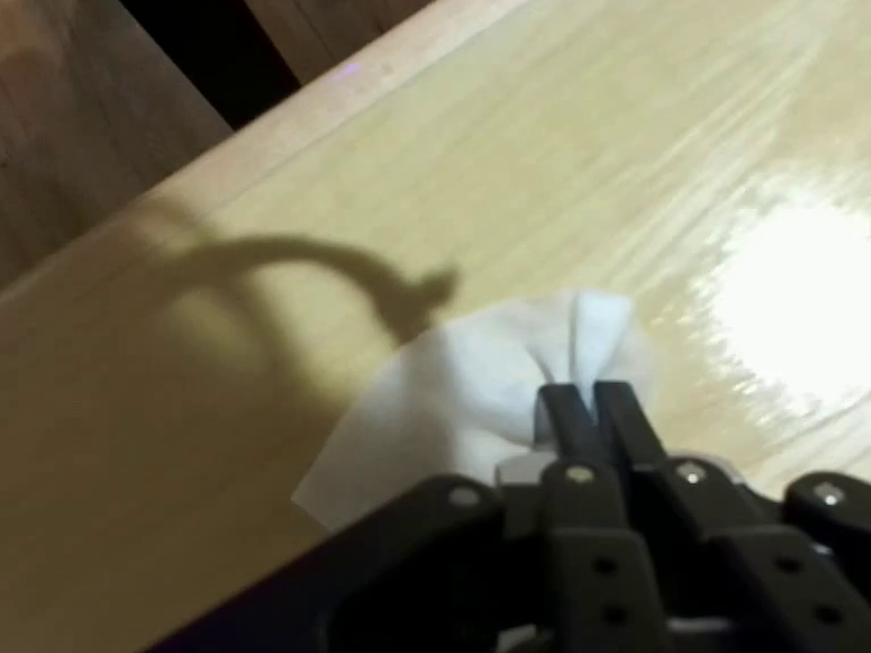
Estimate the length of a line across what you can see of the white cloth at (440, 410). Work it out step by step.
Real span ≈ 7.3 cm
Endpoints: (327, 439), (651, 358)
Apparent span = sqrt((651 - 327)^2 + (439 - 358)^2) = 334 px
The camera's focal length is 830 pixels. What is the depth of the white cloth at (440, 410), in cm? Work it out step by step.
Depth = focal length * real span / apparent span = 830 * 7.3 / 334 = 18.1 cm
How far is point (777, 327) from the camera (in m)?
0.172
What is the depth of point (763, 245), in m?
0.177
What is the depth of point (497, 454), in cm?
17.5
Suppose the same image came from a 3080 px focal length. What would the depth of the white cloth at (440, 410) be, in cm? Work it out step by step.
Depth = focal length * real span / apparent span = 3080 * 7.3 / 334 = 67.3 cm
